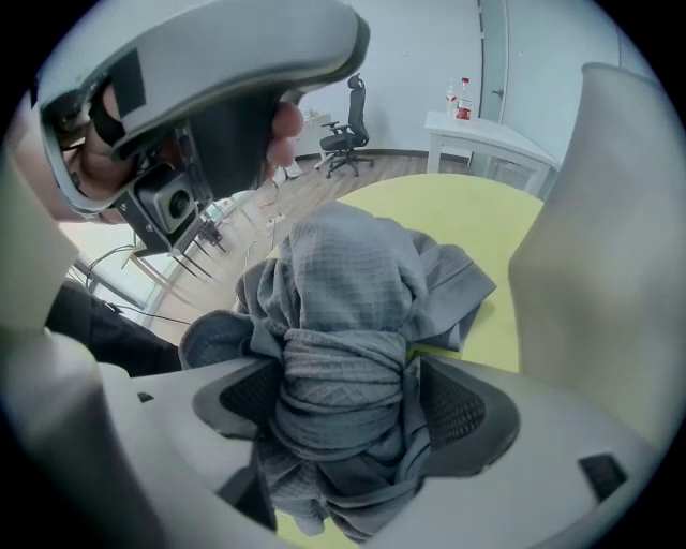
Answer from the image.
Q: How far off is the office chair at pixel [348, 133] from whoever took this picture?
A: 1.59 m
Q: Is point [420, 156] less than 1 m from the camera?
A: nope
Q: Which is further off, point [355, 181] or point [488, 216]?
A: point [355, 181]
Q: Depth estimate for point [364, 129], please.
A: 1.58 m
Q: Tell me how far into the scene point [446, 182] sits, measured from the camera.
A: 0.30 m
